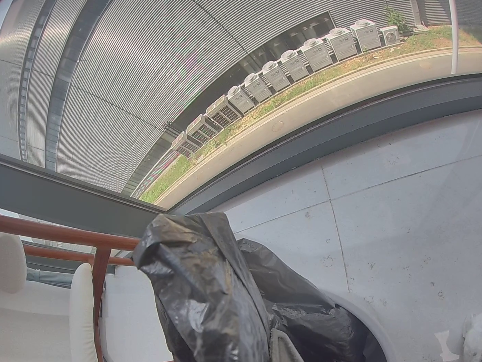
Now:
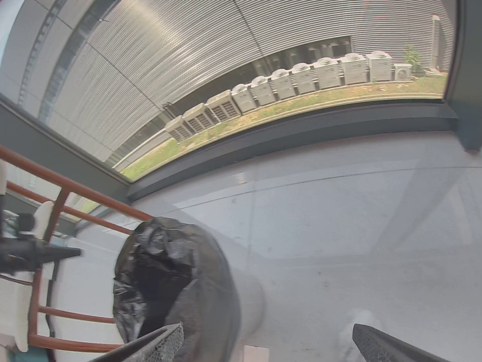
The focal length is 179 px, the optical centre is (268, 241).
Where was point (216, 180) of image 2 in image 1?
[275, 193]
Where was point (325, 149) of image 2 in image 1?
[397, 140]
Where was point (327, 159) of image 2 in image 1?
[404, 151]
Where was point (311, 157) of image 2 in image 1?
[385, 151]
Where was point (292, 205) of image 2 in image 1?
[384, 210]
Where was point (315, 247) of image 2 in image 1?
[422, 256]
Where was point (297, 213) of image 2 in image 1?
[393, 219]
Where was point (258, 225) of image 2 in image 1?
[350, 240]
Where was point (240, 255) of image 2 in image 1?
[336, 278]
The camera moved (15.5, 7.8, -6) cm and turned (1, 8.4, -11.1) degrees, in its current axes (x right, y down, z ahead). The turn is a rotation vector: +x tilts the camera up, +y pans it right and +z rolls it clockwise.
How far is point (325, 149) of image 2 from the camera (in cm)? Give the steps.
In image 1: (397, 140)
Lens distortion: too large to triangulate
Estimated depth ≈ 47.6 cm
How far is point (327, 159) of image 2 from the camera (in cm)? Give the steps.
In image 1: (404, 151)
Lens distortion: too large to triangulate
Estimated depth ≈ 46.3 cm
